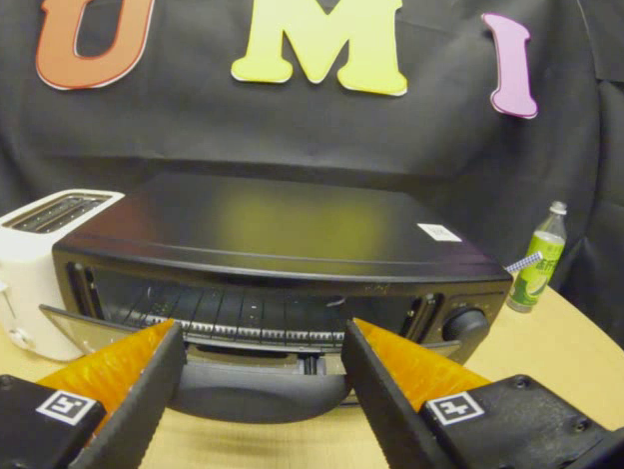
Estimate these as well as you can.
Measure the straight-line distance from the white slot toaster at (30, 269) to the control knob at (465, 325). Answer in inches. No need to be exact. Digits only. 13
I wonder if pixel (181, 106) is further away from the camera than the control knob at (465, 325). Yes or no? yes
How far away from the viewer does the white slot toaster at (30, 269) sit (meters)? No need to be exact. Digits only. 0.19
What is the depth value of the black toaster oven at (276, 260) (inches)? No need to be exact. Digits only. 7
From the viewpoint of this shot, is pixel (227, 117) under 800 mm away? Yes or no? yes
